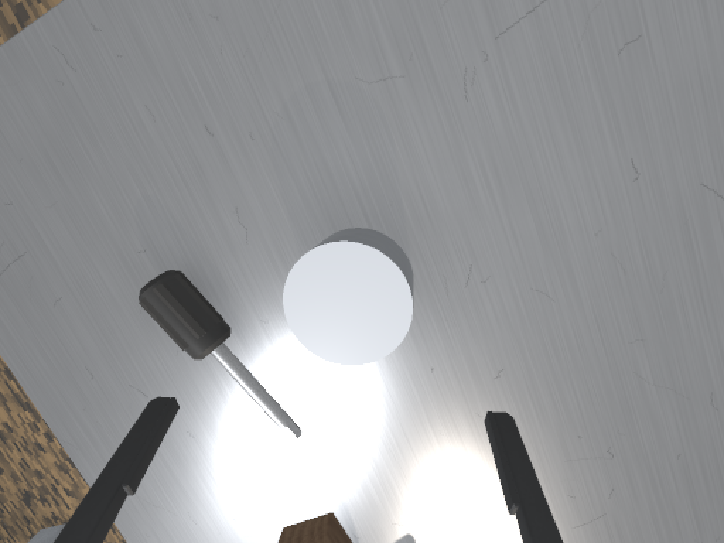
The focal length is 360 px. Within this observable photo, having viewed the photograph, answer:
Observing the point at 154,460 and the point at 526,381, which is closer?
the point at 526,381

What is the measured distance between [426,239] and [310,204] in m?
0.064

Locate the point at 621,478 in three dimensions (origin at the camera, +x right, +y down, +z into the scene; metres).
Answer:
(0.149, 0.119, 0.206)

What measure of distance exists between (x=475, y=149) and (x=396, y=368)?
0.125 meters

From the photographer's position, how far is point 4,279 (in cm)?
23.2

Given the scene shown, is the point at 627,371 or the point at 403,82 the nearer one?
the point at 403,82

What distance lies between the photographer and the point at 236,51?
0.574 feet

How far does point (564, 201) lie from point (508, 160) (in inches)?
1.32

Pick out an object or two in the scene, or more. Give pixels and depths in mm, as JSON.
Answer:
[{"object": "cylinder", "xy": [351, 297], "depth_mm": 159}, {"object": "screwdriver", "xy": [205, 337], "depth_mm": 193}]

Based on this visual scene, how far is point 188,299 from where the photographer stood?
0.195 meters

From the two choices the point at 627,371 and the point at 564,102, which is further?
the point at 627,371

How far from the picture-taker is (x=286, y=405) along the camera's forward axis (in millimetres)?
226

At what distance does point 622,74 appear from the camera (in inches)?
6.09

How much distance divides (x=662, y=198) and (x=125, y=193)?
276 millimetres

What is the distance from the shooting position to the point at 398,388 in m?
0.211

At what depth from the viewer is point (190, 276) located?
212mm

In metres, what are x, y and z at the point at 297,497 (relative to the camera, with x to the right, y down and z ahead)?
(-0.044, 0.154, 0.245)

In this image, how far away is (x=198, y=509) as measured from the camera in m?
0.262
